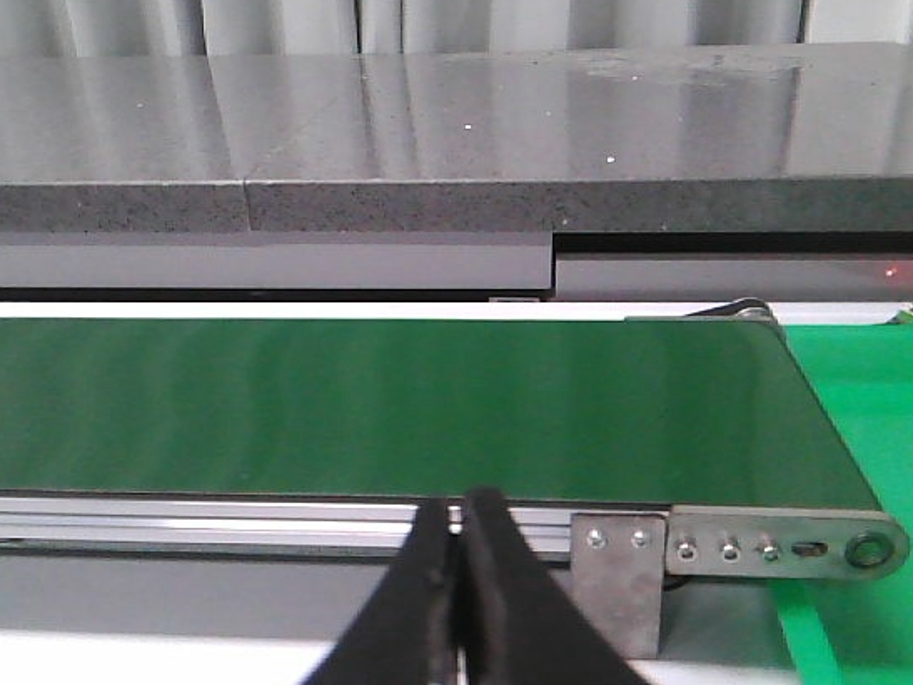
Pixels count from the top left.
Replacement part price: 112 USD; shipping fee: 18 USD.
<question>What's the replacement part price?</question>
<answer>The replacement part price is 112 USD.</answer>
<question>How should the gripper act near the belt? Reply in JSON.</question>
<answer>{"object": "conveyor belt", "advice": "Stay just above the surface and avoid pressing or scraping it, especially if it is moving."}</answer>
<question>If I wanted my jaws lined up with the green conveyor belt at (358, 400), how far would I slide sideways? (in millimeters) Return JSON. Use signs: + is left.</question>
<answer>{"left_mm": 47}</answer>
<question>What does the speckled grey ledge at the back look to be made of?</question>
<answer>It looks like polished stone, such as granite.</answer>
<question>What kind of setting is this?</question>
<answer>An indoor conveyor workstation</answer>
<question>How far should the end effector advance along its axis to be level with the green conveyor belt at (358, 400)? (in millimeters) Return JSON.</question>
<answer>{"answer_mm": 232}</answer>
